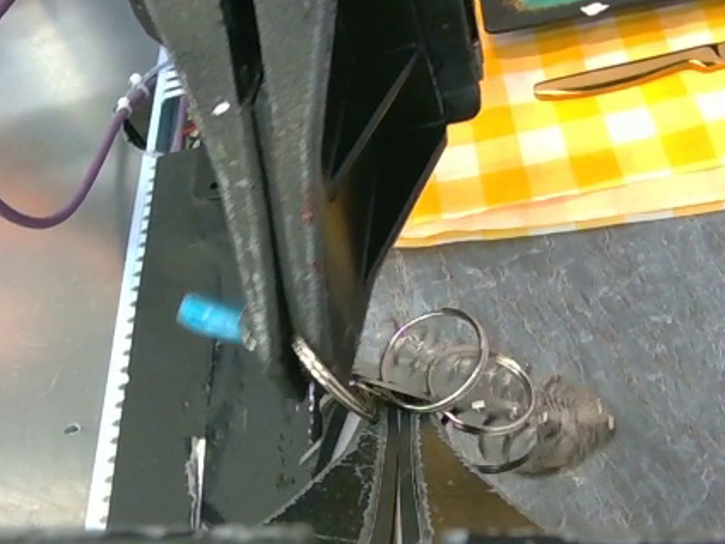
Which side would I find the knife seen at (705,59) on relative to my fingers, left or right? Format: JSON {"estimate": "right"}
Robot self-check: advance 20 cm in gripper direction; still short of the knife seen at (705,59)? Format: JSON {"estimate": true}
